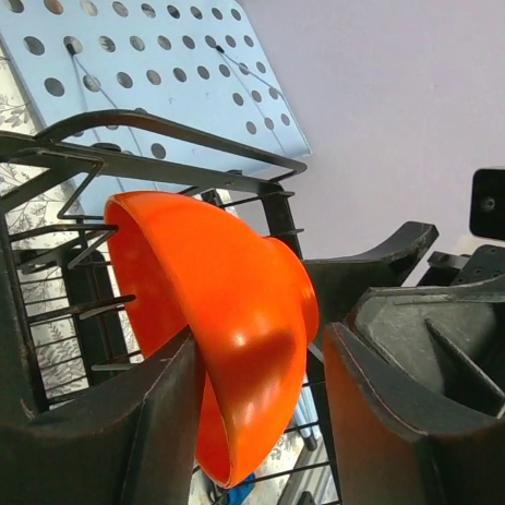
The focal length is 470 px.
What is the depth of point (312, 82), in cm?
72.1
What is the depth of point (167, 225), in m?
0.144
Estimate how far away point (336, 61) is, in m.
0.700
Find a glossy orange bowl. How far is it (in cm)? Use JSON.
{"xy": [215, 278], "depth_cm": 13.9}
